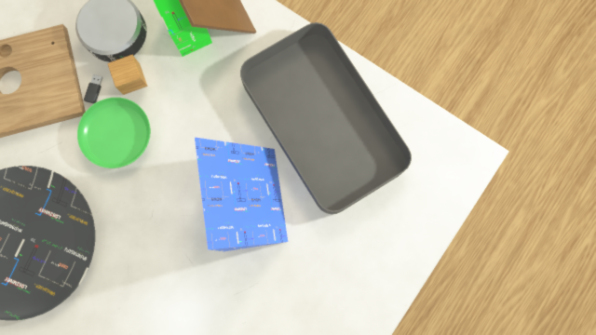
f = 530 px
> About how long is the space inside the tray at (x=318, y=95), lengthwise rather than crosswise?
8.7 inches
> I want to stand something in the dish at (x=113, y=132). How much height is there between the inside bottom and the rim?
0.5 inches
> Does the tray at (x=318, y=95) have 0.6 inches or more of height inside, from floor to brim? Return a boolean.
true
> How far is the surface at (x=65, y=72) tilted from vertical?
90°
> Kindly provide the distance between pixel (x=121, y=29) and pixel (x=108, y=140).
5.7 inches
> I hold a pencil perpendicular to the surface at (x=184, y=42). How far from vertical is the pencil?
90°
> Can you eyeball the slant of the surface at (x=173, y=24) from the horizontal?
0°
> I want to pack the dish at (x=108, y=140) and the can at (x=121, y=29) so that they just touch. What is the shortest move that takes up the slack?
2.0 inches
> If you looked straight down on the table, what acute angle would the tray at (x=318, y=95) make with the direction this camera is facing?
31°
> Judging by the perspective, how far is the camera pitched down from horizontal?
80°
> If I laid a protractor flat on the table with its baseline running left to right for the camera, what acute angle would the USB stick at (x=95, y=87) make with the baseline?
75°
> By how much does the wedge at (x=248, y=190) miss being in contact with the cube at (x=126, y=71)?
5.1 inches
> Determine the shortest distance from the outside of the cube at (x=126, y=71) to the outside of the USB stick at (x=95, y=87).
0.7 inches
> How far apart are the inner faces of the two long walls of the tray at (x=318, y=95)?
5.0 inches
